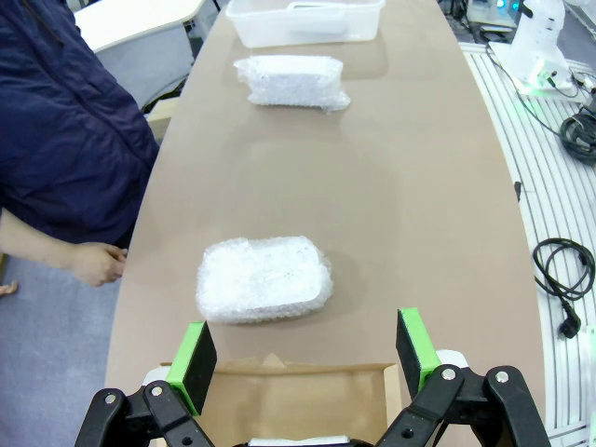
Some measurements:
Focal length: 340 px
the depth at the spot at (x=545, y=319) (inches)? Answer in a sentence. The spot at (x=545, y=319) is at a depth of 18.5 in.
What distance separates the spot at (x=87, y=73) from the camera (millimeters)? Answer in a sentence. From the lens, the spot at (x=87, y=73) is about 492 mm away.
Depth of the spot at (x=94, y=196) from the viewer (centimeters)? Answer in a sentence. From where the picture was taken, the spot at (x=94, y=196) is about 54.2 cm away.
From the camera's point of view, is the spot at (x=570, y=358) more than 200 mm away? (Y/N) Y
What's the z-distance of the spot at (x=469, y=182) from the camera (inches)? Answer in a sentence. The distance from the camera to the spot at (x=469, y=182) is 18.2 in.
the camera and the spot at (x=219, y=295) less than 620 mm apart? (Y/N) Y
